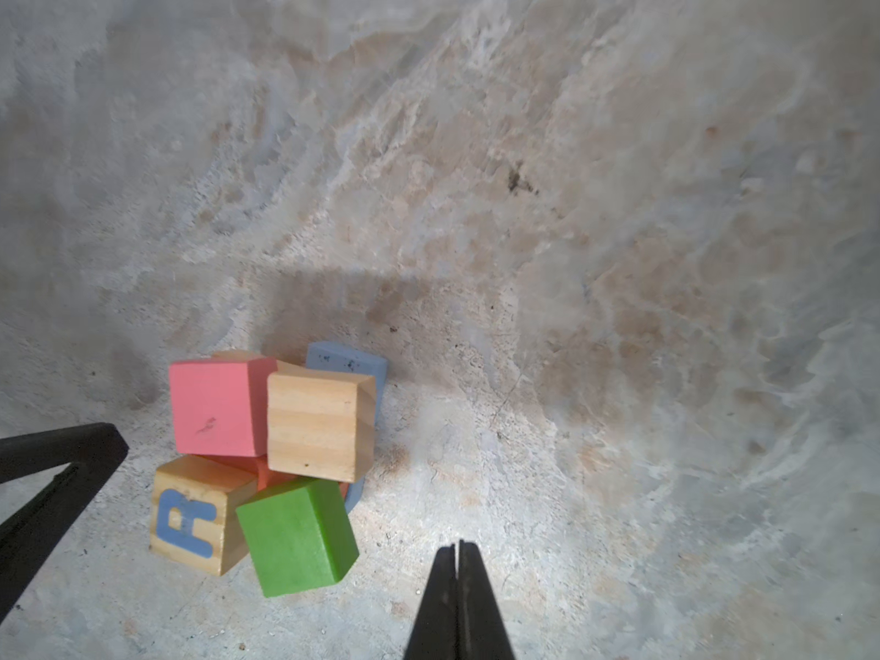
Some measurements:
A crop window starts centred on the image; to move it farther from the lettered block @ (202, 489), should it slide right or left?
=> Right
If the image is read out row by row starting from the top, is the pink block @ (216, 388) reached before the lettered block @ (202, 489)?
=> Yes
